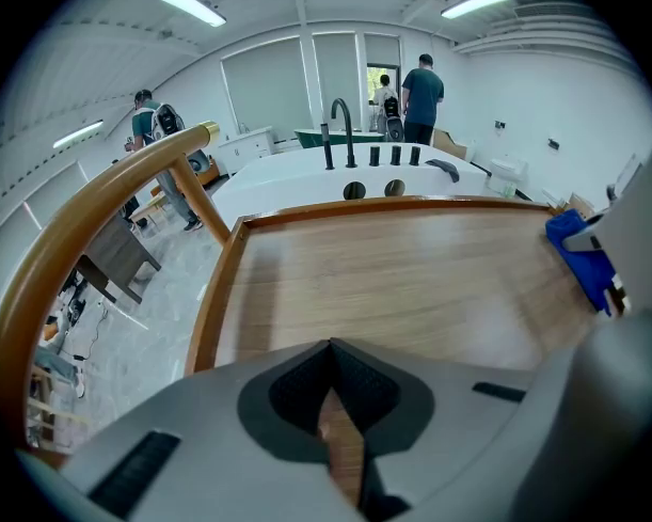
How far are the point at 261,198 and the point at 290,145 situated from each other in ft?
10.220

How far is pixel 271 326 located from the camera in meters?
0.123

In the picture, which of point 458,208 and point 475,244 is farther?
point 458,208

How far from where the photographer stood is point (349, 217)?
19.7cm

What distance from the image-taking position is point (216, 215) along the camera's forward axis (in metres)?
0.161

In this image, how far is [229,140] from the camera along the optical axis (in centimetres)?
230.6

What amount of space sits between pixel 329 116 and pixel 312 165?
3121 millimetres

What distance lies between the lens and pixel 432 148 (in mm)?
963

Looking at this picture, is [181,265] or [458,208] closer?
[458,208]

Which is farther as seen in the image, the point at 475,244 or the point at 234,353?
the point at 475,244

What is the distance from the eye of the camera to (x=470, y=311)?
0.107 metres

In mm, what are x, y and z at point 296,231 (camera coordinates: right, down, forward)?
(-36, -36, 192)

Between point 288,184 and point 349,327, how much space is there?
2.311ft

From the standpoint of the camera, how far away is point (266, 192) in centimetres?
69.2

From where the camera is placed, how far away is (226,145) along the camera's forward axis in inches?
93.04

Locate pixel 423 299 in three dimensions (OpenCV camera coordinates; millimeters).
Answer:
(81, 32, 122)

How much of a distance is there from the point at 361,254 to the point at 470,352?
13.4 centimetres
